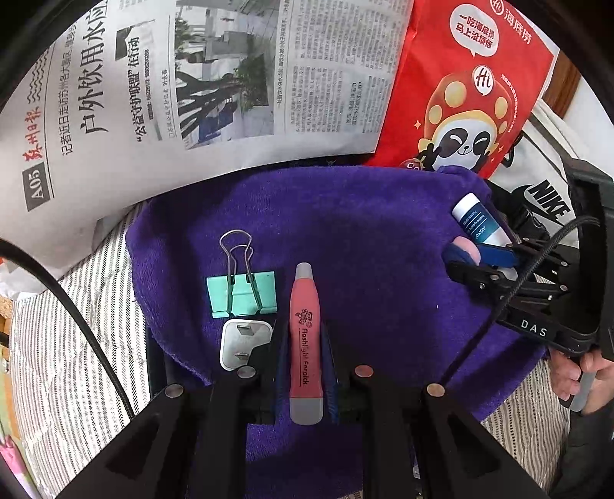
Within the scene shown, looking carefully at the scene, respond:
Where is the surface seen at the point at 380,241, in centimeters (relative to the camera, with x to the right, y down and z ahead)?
(6.3, -2.0, 18.4)

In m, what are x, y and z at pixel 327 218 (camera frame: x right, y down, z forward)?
(0.019, -0.039, 0.185)

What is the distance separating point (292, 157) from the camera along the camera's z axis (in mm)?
156

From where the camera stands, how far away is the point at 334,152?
168 millimetres

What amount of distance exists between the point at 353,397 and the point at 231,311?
3.62 inches

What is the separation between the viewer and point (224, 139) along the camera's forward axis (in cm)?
12.5

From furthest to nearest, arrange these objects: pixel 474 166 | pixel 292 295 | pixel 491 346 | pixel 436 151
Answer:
pixel 474 166 > pixel 436 151 > pixel 491 346 > pixel 292 295

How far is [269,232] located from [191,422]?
0.453ft

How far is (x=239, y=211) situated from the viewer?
16.7 cm

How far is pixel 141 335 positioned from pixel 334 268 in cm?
14.7

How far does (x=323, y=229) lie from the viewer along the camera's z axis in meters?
0.18

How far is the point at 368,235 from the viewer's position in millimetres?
185

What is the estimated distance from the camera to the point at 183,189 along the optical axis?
0.14 metres

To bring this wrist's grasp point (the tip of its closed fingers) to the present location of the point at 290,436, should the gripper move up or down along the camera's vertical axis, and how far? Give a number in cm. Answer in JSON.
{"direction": "down", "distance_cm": 6.3}

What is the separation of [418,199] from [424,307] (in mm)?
111

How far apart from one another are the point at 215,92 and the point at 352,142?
11.1cm

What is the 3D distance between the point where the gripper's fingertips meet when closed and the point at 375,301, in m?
0.06

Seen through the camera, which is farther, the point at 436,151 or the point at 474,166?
the point at 474,166

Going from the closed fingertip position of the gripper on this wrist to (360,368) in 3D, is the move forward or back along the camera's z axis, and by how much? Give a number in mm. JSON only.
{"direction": "back", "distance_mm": 51}

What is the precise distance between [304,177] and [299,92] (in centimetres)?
6.6

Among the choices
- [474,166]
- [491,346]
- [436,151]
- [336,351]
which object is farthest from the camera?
[474,166]

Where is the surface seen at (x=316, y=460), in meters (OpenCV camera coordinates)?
(0.008, 0.112, 0.102)

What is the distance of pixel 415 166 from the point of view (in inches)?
8.07

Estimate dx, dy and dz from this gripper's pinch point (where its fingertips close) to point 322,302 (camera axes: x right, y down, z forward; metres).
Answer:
(0.013, -0.011, 0.023)

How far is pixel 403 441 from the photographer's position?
0.05 m

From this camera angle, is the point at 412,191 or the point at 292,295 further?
the point at 412,191

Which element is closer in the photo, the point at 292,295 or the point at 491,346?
the point at 292,295
